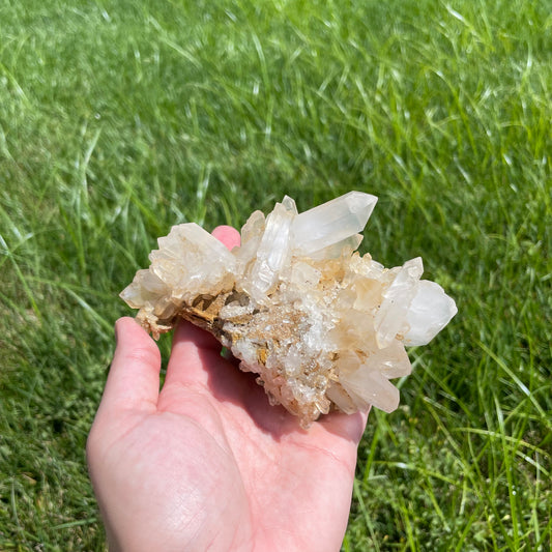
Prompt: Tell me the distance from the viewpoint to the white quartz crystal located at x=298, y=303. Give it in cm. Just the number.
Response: 30.4

